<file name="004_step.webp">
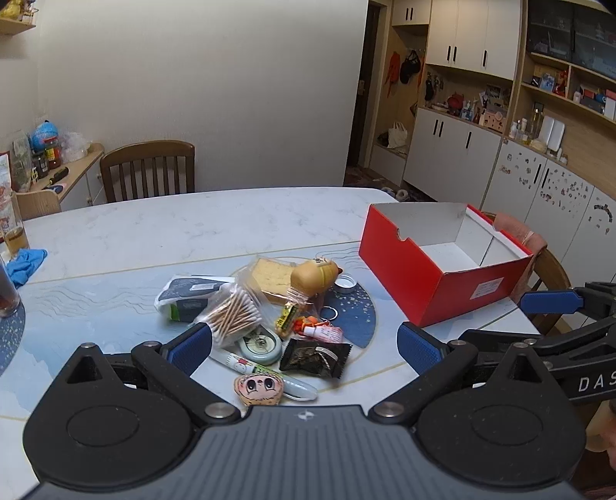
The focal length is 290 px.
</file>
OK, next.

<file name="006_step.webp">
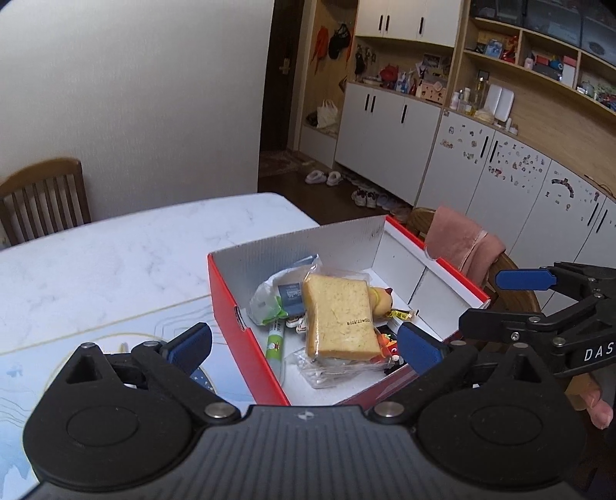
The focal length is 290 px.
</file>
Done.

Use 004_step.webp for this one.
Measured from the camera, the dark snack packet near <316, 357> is 32.1 centimeters away.
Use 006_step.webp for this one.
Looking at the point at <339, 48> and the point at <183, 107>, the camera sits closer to the point at <183, 107>.
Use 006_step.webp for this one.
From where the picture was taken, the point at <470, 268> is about 59.4 centimeters away.
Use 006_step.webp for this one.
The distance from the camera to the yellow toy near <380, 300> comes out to 37.4 centimeters.
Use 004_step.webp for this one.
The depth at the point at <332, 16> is 106.8 centimeters.
